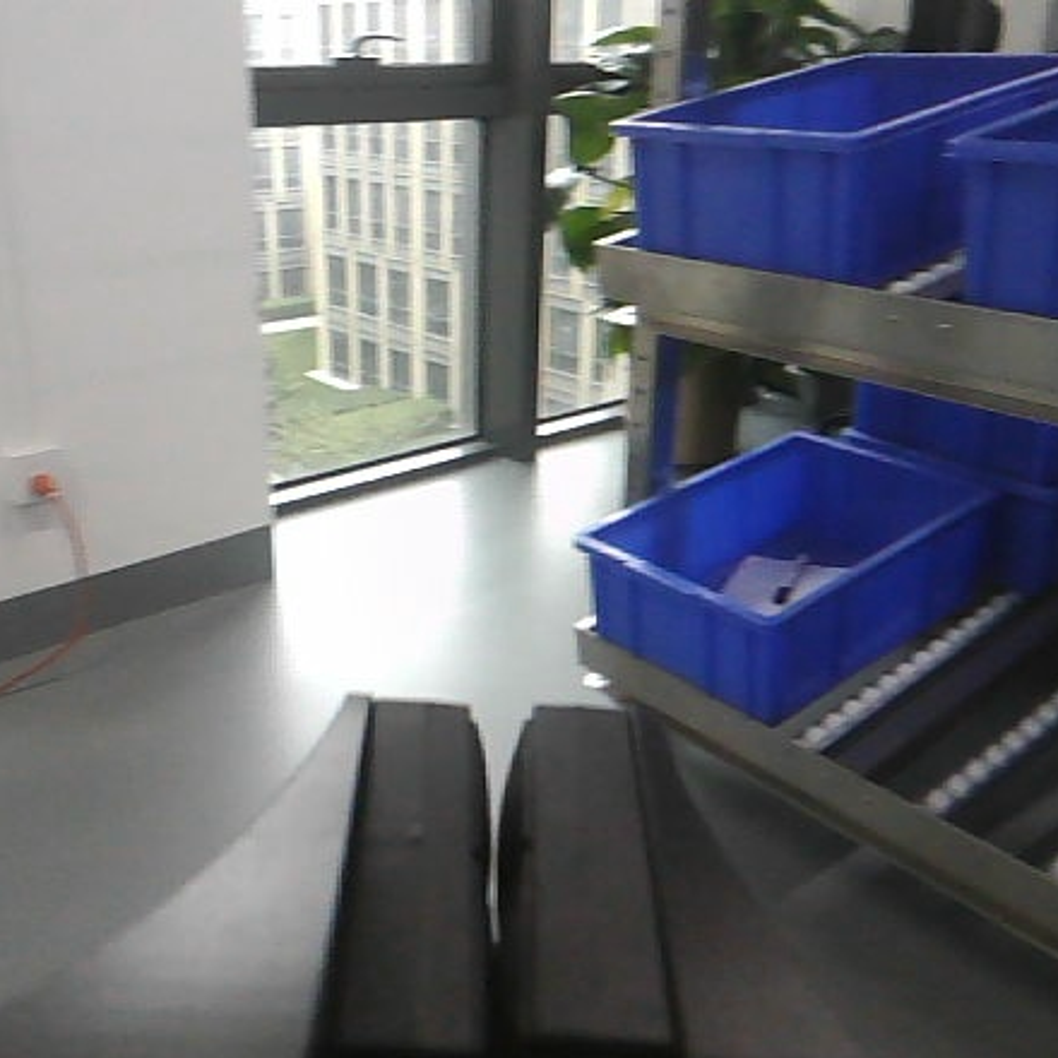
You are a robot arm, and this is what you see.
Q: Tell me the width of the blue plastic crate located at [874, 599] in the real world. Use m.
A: 0.55
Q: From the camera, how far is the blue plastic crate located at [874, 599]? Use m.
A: 1.56
